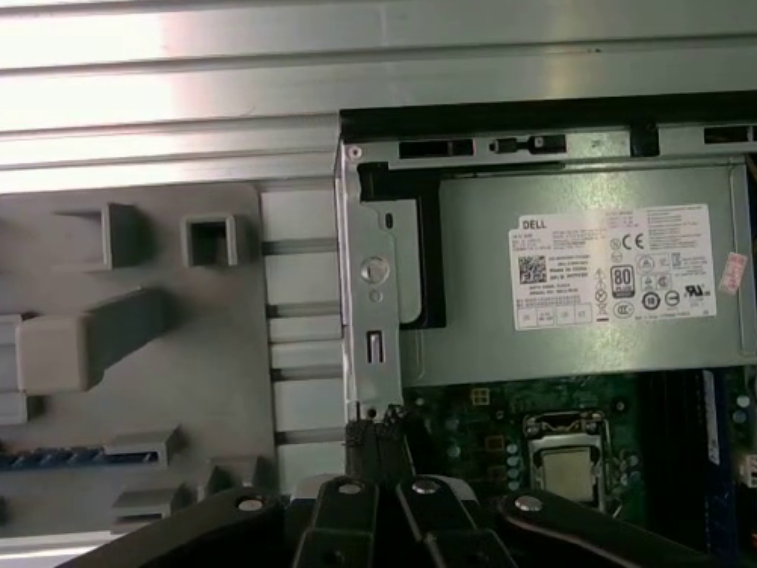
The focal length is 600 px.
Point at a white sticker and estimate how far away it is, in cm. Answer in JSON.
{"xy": [593, 266], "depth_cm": 22.3}
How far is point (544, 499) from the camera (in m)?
0.106
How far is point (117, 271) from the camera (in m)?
0.368
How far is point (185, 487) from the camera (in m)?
0.365
